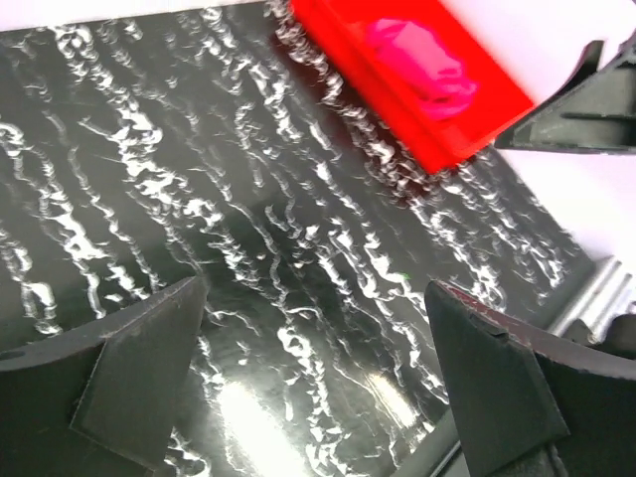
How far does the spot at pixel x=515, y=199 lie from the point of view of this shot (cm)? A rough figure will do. about 71 cm
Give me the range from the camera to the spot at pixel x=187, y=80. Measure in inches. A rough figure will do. about 22 in
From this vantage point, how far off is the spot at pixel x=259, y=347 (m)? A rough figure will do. about 0.43 m
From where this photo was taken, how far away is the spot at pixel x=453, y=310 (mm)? about 123 mm
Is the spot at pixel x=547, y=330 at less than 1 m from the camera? yes
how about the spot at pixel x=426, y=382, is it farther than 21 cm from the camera yes
